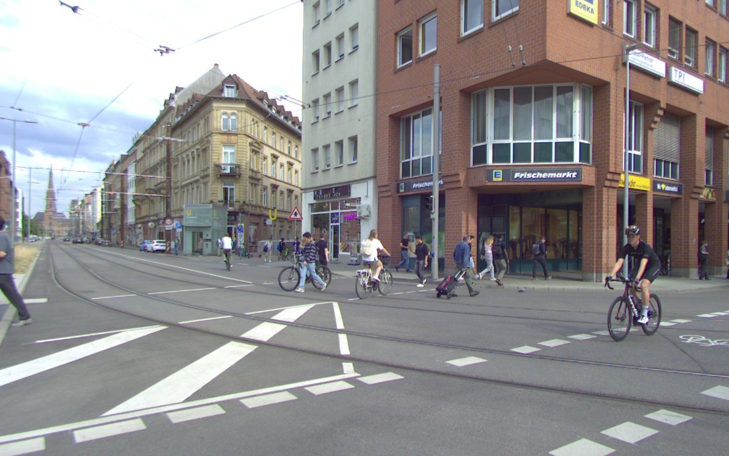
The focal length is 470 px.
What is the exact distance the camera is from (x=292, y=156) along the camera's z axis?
63.1m

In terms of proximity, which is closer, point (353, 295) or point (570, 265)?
point (353, 295)

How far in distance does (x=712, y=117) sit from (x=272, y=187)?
4292cm

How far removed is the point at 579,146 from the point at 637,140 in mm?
4300

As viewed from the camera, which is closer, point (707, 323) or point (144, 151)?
point (707, 323)

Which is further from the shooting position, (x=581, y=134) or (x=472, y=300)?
(x=581, y=134)

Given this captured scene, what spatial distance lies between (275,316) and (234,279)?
873 centimetres

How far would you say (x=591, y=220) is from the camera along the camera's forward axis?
1849 cm

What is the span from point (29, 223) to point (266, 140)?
26.6 m

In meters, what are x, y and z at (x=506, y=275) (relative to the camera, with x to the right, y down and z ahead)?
(5.82, 1.88, 19.38)

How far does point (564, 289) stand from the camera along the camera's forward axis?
15.5m

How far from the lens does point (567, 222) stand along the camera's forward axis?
23841 mm

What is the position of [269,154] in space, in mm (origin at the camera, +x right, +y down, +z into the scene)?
(-11231, -8349, 55352)

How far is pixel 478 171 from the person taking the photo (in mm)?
18884

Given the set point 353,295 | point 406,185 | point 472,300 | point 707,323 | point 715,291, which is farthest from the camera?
point 406,185

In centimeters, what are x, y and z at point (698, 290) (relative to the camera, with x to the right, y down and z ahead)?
(1142, 207, 1632)

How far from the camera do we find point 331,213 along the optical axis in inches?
1105

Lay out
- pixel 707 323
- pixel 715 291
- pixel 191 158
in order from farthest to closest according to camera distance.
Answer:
pixel 191 158
pixel 715 291
pixel 707 323

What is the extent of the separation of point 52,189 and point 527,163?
4258 centimetres

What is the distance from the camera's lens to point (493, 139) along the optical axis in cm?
1866

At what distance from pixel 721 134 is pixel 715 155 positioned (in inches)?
44.0

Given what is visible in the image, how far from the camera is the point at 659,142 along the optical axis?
21491mm

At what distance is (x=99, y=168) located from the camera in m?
44.7
